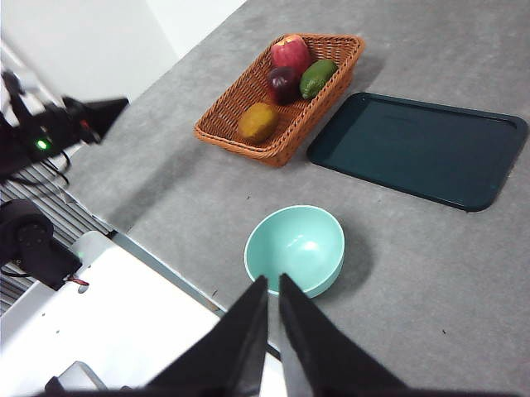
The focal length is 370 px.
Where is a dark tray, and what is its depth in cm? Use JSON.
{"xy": [417, 150], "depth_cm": 52.0}
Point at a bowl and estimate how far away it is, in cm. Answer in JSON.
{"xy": [294, 248], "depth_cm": 48.2}
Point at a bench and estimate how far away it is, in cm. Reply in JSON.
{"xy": [431, 248], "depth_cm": 43.2}
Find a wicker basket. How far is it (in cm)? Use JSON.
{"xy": [281, 141], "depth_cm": 54.1}
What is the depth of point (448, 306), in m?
0.39
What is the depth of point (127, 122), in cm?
84.0
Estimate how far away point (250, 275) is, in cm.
42.2
